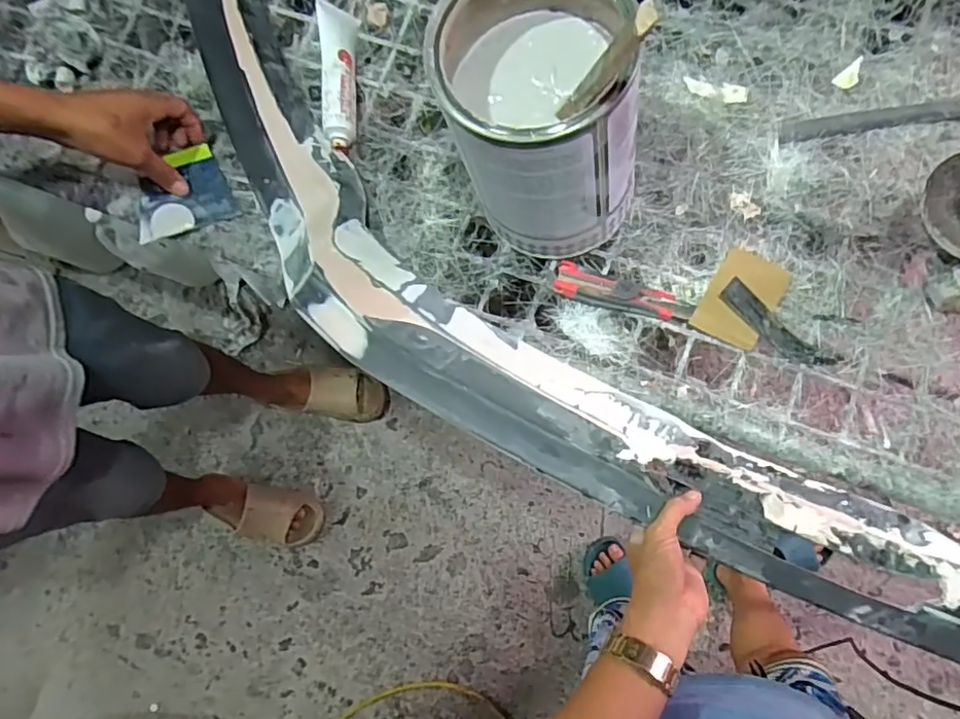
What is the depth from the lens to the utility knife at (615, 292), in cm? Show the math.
Edges: (554, 275), (690, 318)
True size parallel to the image plane ≈ 14.6 cm
Size in the image = √((690 − 554)² + (318 − 275)²) = 143 px
Focal length ≈ 600 px
Distance from the camera = focal length × true size ÷ size in the image = 600 × 14.6 ÷ 143 = 61.3 cm
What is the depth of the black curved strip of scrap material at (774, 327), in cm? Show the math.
Edges: (728, 283), (834, 365)
True size parallel to the image plane ≈ 13.2 cm
Size in the image = √((834 − 728)² + (365 − 283)²) = 134 px
Distance from the camera = focal length × true size ÷ size in the image = 600 × 13.2 ÷ 134 = 59.1 cm
